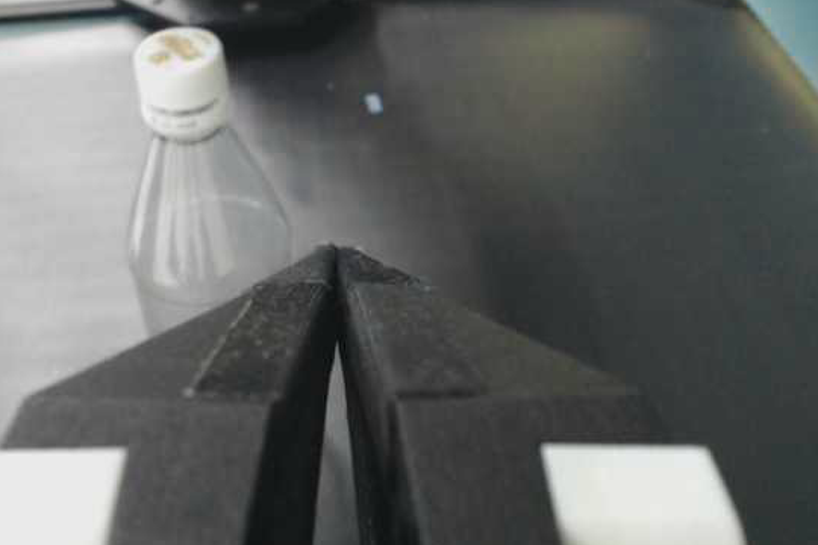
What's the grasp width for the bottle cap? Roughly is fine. 32 millimeters.
